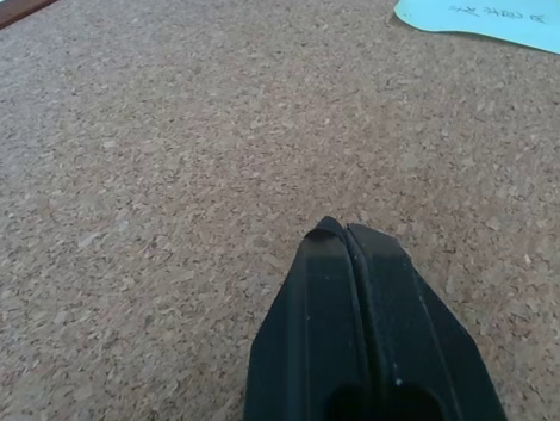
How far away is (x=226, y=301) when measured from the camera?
101 millimetres

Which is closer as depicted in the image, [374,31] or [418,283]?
[418,283]

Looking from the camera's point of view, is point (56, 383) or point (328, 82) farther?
point (328, 82)

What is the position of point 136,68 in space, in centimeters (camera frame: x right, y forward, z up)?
(-5.0, 16.5, 5.0)

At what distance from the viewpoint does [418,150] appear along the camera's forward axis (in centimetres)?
12.7

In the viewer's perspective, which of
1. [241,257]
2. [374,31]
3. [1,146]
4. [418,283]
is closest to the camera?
[418,283]

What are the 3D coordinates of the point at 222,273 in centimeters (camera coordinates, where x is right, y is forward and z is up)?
(-1.3, 10.5, -1.4)

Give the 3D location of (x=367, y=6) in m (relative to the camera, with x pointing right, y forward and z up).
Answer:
(0.035, 0.184, 0.082)

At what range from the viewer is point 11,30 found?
19.1cm

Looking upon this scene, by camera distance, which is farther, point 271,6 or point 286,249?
point 271,6

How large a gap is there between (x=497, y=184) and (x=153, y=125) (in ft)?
0.325

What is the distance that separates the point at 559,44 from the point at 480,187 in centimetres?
8.2

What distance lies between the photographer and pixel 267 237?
4.37 inches

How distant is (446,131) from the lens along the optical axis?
13.1cm

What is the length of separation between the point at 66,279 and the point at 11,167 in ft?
0.155

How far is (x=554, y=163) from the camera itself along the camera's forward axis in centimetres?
12.0

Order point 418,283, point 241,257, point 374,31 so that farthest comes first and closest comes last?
point 374,31 → point 241,257 → point 418,283

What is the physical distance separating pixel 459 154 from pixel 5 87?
150 millimetres

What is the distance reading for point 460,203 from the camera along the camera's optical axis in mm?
113

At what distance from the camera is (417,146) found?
12.8cm

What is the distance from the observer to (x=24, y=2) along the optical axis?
0.668ft
